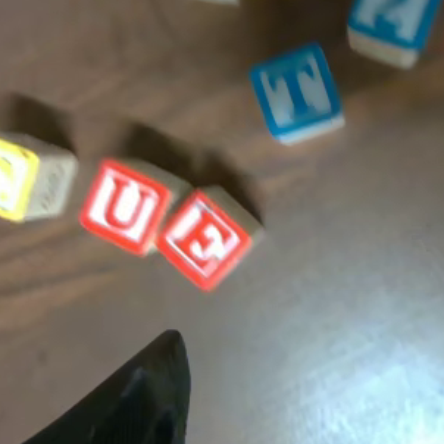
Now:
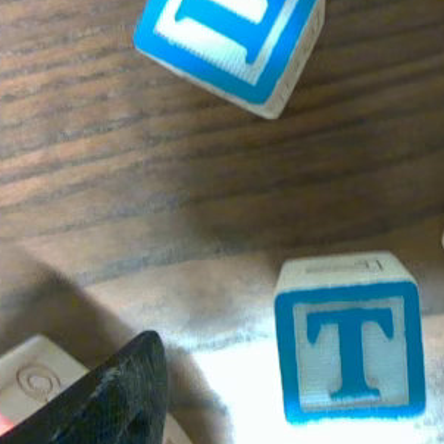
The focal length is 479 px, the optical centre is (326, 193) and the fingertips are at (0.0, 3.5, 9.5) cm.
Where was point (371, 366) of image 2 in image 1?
[307, 95]
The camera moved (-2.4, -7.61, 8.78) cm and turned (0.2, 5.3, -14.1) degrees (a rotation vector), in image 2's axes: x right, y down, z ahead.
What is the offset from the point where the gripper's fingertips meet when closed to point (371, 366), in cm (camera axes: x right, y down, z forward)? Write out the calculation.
Same point in image 1: (307, 95)
Lens distortion: small
With the camera's turn undone = (307, 95) rotated by (-0.2, -5.3, 14.1) degrees = (287, 89)
Disparity in y = 89 − 366 = -277 px
Pixels from centre = 89 − 193 = -104 px
Depth = (focal length × move down − pixels from centre × move ahead) ÷ disparity = (479 × (-7.61) − (-104) × 8.78) ÷ (-277) = (-3645.19 − (-913.12)) ÷ (-277) = -2732.07 ÷ (-277) = 9.9 cm
Right of the camera = (x − centre x) × depth ÷ focal length = (371 − 326) × 9.9 ÷ 479 = 0.9 cm
Down from the camera = (y − centre y) × depth ÷ focal length = (366 − 193) × 9.9 ÷ 479 = 3.6 cm
Offset = (right, down, depth) − fingertips = (0.9, 3.6, 9.9) − (0.0, 3.5, 9.5) = (0.9, 0.1, 0.4) cm
Between the fingers? yes
